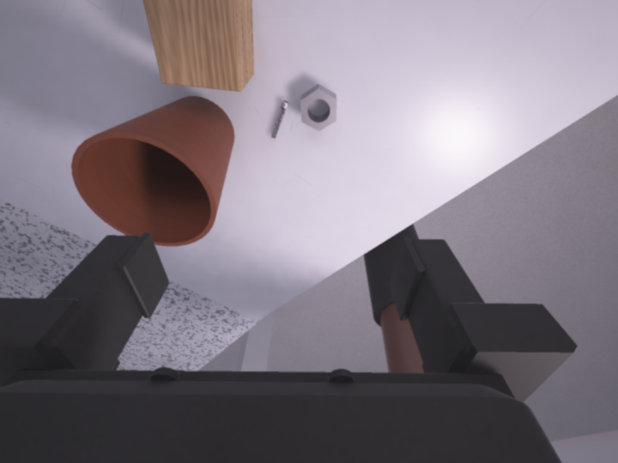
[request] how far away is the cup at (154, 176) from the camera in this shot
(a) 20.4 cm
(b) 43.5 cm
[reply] a
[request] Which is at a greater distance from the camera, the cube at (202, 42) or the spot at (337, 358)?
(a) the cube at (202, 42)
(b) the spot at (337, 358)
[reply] b
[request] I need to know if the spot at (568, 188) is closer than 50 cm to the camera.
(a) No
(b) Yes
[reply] a
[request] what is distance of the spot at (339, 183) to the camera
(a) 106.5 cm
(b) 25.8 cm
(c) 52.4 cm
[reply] b
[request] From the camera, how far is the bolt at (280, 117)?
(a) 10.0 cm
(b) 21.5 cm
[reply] b
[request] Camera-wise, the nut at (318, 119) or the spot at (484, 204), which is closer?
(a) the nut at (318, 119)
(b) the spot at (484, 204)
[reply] a
